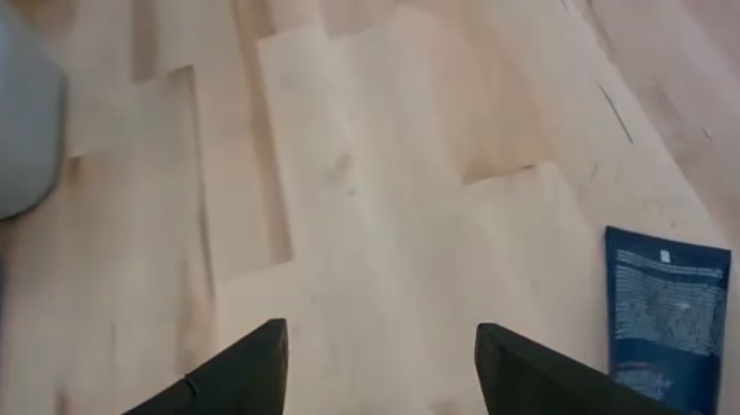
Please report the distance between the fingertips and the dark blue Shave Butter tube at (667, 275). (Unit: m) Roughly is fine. Around 0.13 meters, I'd say.
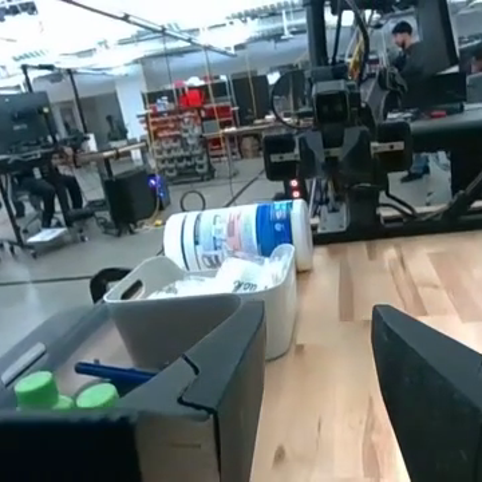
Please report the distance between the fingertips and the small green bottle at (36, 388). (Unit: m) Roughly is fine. Around 0.23 meters, I'd say.
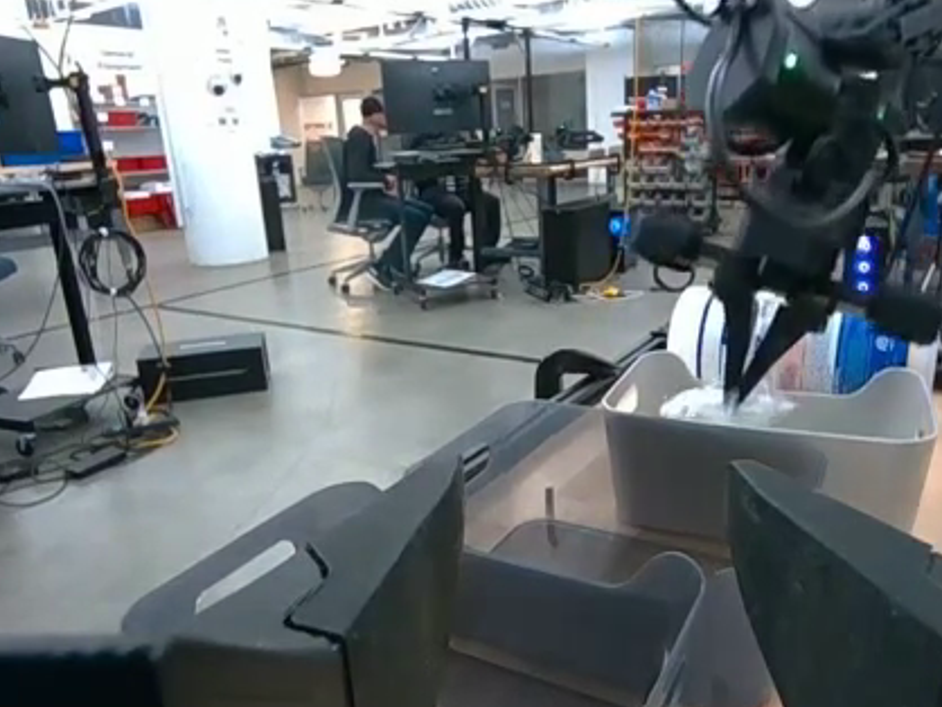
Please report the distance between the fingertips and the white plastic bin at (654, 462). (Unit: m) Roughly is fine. Around 0.27 meters, I'd say.
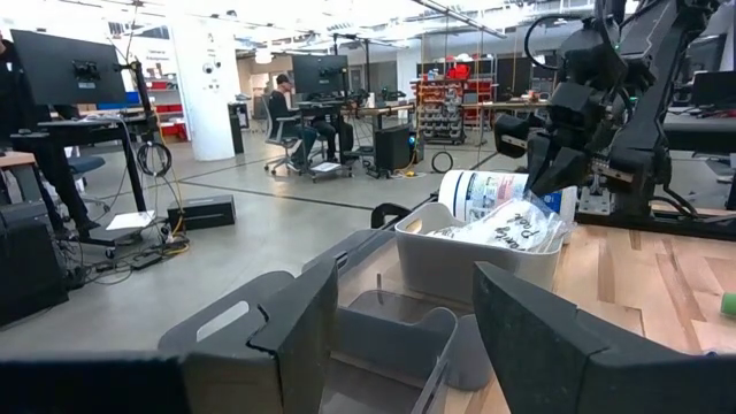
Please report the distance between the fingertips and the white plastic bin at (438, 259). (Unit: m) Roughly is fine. Around 0.27 meters, I'd say.
